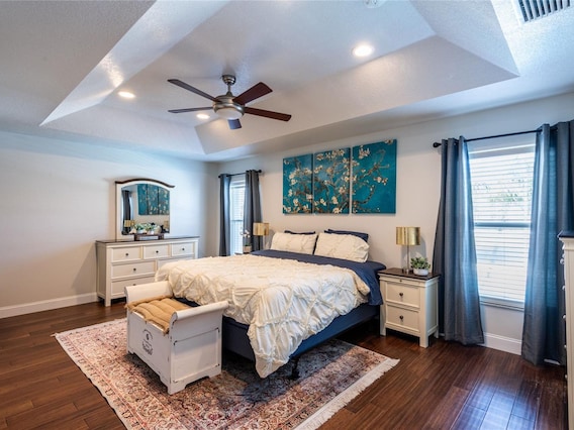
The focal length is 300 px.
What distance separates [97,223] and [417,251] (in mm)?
4731

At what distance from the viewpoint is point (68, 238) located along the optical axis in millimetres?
4461

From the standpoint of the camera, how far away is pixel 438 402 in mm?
2124

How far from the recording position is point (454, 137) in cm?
324

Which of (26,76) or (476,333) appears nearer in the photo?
(26,76)

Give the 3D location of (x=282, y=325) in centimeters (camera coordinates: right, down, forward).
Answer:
(-3, 82, 220)

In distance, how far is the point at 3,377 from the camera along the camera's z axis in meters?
2.47

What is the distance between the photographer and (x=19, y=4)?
5.28 feet

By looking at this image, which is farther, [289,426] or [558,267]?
[558,267]

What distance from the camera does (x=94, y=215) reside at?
472 cm

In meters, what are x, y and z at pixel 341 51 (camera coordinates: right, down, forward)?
(0.48, -1.44, 2.61)

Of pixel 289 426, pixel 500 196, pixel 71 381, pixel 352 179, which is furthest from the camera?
pixel 352 179

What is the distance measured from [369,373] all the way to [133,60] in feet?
10.3

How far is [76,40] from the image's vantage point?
1.94 m

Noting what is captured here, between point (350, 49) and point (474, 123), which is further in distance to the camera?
point (474, 123)

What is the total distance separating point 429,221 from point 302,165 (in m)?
2.08

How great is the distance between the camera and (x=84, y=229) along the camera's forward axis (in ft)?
15.2

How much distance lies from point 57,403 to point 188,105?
131 inches

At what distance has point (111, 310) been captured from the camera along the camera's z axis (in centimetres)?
421

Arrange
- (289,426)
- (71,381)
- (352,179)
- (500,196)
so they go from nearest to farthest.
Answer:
(289,426) < (71,381) < (500,196) < (352,179)

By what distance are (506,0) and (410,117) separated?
1.63 meters

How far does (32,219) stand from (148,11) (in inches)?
154

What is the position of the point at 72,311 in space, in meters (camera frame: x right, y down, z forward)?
(-2.98, 1.34, 4.17)
